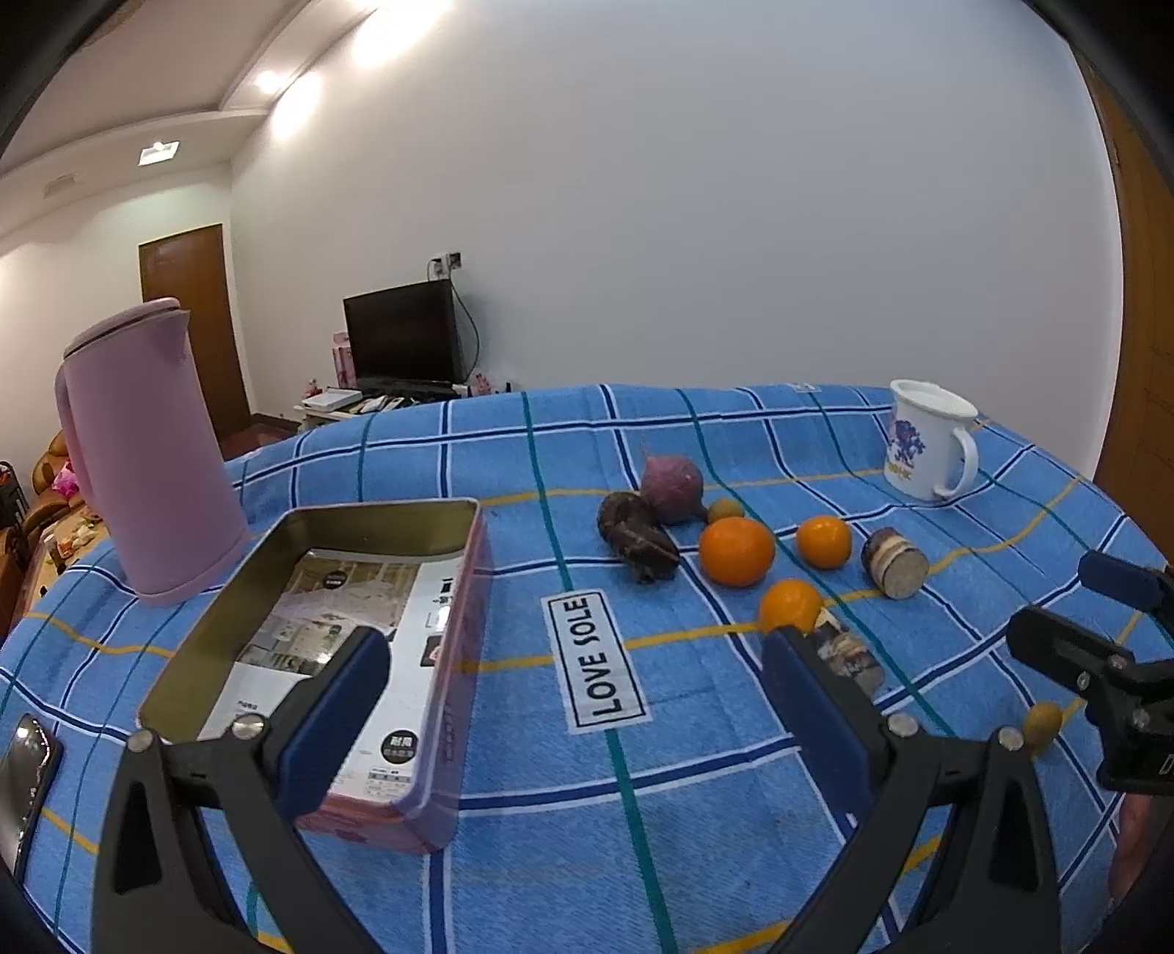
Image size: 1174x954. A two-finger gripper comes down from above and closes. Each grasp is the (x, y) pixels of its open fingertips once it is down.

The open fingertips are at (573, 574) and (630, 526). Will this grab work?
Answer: No

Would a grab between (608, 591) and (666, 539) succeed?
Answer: Yes

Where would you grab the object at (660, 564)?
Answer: [[602, 578], [682, 549]]

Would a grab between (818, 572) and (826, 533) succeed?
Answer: Yes

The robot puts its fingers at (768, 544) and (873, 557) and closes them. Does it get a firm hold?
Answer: No

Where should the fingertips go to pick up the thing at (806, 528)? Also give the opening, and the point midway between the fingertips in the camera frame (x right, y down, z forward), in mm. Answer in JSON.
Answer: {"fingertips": [[790, 520], [849, 586]], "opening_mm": 80, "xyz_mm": [164, 33, 270]}

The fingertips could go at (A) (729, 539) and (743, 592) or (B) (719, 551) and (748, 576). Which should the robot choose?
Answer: A

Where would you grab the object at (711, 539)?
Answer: [[693, 534], [780, 598]]

